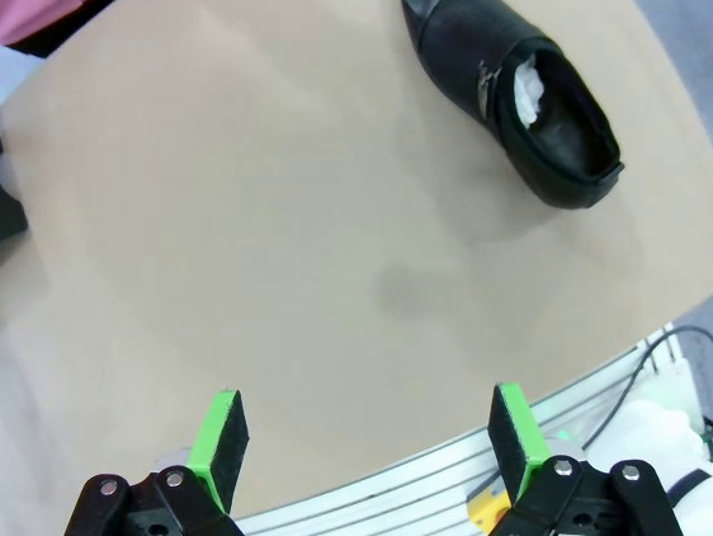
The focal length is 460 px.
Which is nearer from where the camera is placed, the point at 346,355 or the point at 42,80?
the point at 346,355

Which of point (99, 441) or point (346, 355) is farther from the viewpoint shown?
point (99, 441)

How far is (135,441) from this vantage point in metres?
0.46

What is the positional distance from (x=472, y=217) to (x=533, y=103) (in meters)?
0.12

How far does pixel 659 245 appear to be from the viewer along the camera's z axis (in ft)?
1.23

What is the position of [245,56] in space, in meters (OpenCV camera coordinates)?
(-0.110, -0.209, 0.414)

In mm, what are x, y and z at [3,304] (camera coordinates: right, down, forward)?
(-460, 48, 474)

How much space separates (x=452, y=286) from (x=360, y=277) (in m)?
0.08

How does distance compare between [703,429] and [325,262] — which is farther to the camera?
[703,429]

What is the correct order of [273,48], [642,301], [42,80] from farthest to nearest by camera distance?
1. [42,80]
2. [273,48]
3. [642,301]

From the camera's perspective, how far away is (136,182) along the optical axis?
0.44 meters

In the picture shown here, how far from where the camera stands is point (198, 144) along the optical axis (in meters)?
0.42

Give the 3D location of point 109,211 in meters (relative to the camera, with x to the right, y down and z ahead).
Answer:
(-0.264, -0.060, 0.443)

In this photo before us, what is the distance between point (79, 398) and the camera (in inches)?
18.27

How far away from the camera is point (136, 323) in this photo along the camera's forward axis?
446 millimetres

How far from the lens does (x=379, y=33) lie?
1.302 ft

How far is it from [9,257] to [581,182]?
62.7 centimetres

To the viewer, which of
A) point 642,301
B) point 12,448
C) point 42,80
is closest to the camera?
point 642,301

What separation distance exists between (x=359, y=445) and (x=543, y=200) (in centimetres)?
28.3

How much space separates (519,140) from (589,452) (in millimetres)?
401

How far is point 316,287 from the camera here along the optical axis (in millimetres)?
419

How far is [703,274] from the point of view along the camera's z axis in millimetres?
369

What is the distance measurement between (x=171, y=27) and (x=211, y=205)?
0.21m
